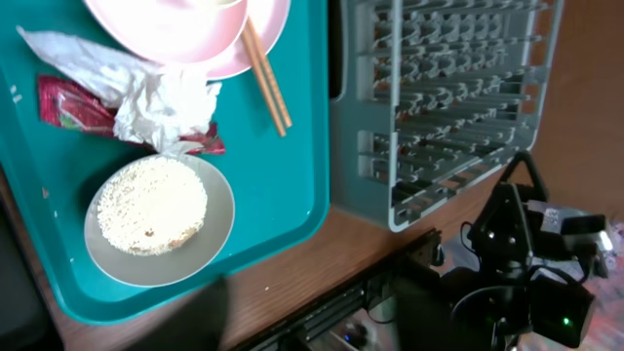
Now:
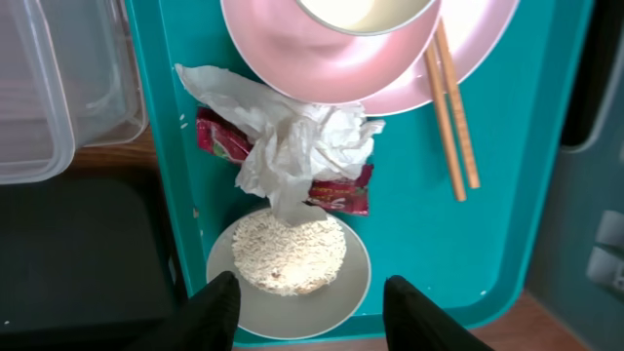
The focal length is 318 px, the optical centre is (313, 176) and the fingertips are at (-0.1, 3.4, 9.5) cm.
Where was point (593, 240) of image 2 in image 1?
[357, 151]
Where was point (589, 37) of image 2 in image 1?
[329, 27]
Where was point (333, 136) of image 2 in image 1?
[189, 92]
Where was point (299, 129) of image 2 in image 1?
[167, 80]
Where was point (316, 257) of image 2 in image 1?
[185, 206]
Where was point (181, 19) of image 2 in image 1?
out of view
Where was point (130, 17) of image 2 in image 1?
out of view
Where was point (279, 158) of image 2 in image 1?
[152, 106]
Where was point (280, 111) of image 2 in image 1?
[140, 73]
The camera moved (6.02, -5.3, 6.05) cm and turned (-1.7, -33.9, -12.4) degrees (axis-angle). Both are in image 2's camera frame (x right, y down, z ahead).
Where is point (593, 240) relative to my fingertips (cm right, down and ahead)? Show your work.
In image 1: (357, 151)
Lens distortion: small
Without the rotation = (357, 151) rotated by (1.7, 33.9, 12.4) degrees = (604, 170)
Shift in y = 170 - 240 = -70 px
Pixels from centre = 170 - 176 = -6 px
Depth = (focal length · move down - pixels from centre · move ahead) / shift = (318 · (-5.3) - (-6) · 6.05) / (-70) = (-1685.4 - (-36.3)) / (-70) = -1649.1 / (-70) = 23.6 cm
Right of the camera ≈ 21.1 cm
Down from the camera ≈ 4.8 cm
From the fingertips = (right, down, depth) - fingertips = (21.1, 4.8, 23.6) - (-0.1, 3.4, 9.5) = (21.2, 1.4, 14.1) cm
Between the fingers? no
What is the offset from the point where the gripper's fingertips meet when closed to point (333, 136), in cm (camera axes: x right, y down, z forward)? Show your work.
In image 1: (189, 92)
Lens distortion: small
Without the rotation = (189, 92) rotated by (1.7, 33.9, 12.4) degrees = (404, 81)
Shift in x = 404 - 333 = 71 px
Pixels from centre = 404 - 313 = 91 px
Depth = (focal length · move right - pixels from centre · move ahead) / shift = (318 · 6.02 - 91 · 6.05) / 71 = (1914.36 - 550.55) / 71 = 1363.81 / 71 = 19.2 cm
Right of the camera = (x - centre x) · depth / focal length = (333 - 313) · 19.2 / 318 = 1.2 cm
Down from the camera = (y - centre y) · depth / focal length = (136 - 176) · 19.2 / 318 = -2.4 cm
From the fingertips = (right, down, depth) - fingertips = (1.2, -2.4, 19.2) - (-0.1, 3.4, 9.5) = (1.3, -5.8, 9.7) cm
Between the fingers? no
